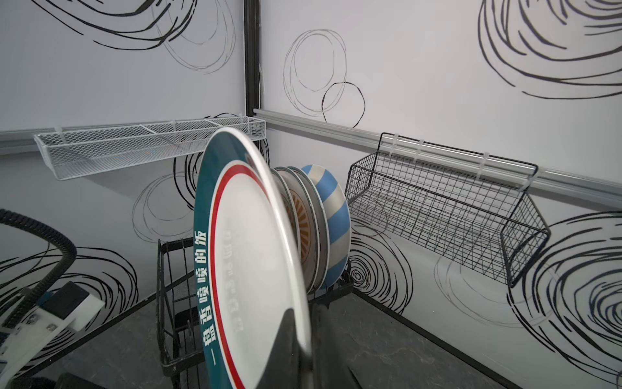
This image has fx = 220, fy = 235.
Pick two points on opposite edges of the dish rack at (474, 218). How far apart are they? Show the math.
Physical size ≈ 23.6 cm
Opposite edges: (429, 249), (472, 151)
Apparent size = √((472 − 429)² + (249 − 151)²) = 107 px
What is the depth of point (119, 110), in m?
0.445
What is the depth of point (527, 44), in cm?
34.3
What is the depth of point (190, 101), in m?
0.552
